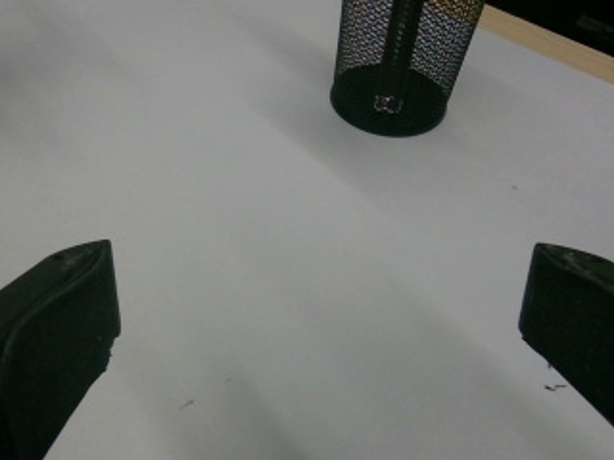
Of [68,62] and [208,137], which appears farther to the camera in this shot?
[68,62]

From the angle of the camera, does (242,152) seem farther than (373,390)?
Yes

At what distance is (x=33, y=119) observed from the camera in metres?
0.275

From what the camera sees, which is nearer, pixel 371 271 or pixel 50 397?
pixel 50 397

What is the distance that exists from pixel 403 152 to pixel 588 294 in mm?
209

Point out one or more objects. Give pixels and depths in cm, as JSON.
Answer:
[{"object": "cup", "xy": [403, 60], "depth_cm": 24.2}]

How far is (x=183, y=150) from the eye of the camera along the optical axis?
10.40 inches

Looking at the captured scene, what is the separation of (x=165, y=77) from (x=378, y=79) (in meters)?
0.165

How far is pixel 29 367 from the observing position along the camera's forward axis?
0.057m

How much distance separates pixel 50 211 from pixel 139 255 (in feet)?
0.207

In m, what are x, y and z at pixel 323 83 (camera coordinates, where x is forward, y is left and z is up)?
(0.320, -0.012, 0.112)

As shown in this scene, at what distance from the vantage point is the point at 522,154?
28.0 cm

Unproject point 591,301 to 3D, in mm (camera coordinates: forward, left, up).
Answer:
(76, -50, -13)

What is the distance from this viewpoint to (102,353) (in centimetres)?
7.6

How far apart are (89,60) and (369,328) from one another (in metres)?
0.301

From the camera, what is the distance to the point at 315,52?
1.140 feet

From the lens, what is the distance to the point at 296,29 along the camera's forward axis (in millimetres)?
371

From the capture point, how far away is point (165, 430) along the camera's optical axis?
164 mm
